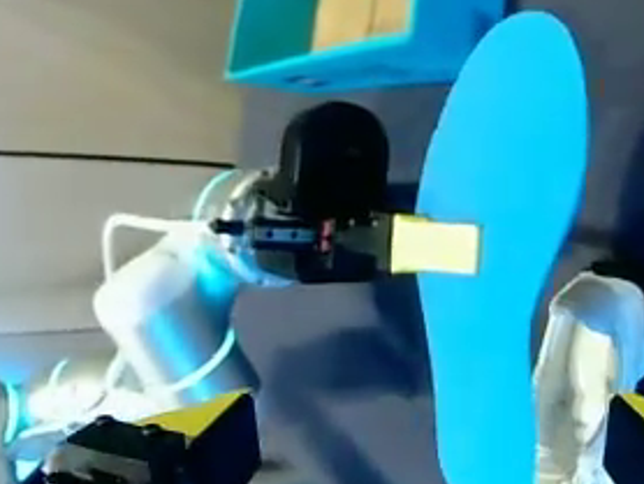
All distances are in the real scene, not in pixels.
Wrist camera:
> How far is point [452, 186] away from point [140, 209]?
157.0 cm
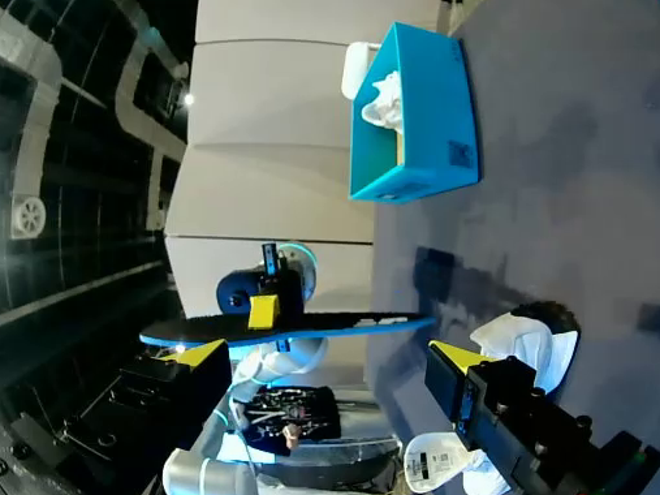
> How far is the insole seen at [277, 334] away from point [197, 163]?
190.3 cm
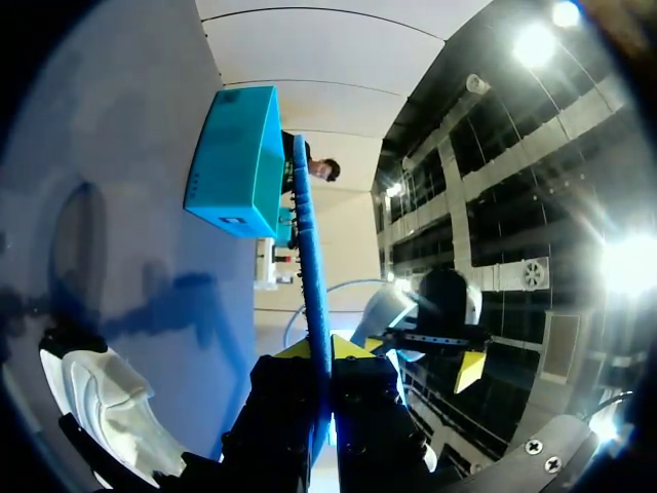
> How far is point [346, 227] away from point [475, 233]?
287.5 cm
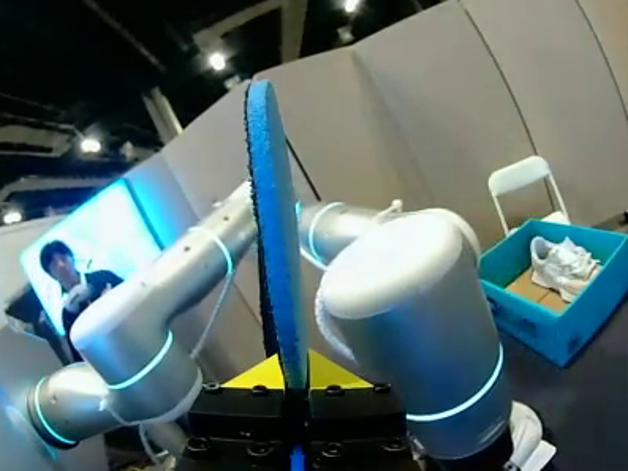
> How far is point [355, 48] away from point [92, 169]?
462.4 cm
